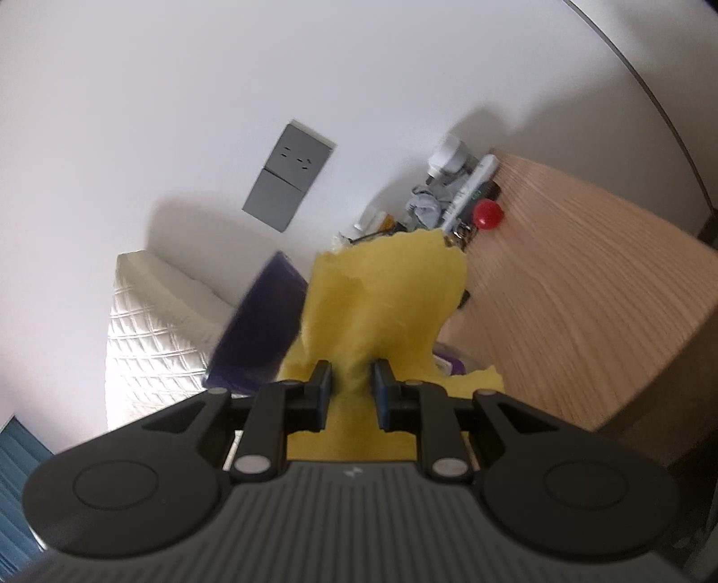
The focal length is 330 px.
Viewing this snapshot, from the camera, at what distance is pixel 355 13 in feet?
1.242

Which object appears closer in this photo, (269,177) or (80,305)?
(269,177)

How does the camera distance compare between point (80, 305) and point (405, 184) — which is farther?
point (80, 305)

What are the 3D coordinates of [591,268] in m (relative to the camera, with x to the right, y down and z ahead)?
(0.152, -0.014, 0.175)

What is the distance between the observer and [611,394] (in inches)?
4.73

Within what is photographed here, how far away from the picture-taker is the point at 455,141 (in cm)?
42.9

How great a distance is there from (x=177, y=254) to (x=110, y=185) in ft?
0.732

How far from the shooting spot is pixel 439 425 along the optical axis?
7.1cm

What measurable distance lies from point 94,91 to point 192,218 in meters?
0.382

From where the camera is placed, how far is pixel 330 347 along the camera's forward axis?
14.0 centimetres

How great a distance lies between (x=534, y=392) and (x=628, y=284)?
0.276 ft

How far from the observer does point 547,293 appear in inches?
8.13

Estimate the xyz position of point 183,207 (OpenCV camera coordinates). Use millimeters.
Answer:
(-313, -153, 558)

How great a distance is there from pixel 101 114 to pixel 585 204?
79.1cm

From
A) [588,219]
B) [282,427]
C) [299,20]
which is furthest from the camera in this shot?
[299,20]

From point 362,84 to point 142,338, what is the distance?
0.593 meters

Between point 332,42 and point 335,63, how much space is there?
0.115 ft

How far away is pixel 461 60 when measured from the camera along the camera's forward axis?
0.399m

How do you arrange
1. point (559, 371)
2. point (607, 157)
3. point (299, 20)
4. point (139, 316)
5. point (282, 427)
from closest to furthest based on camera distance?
point (282, 427) → point (559, 371) → point (299, 20) → point (607, 157) → point (139, 316)

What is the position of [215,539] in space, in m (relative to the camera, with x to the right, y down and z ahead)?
(-0.020, 0.037, 0.037)

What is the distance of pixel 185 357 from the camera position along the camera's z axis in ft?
1.812

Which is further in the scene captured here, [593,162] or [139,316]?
[139,316]

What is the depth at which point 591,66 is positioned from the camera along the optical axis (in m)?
0.354
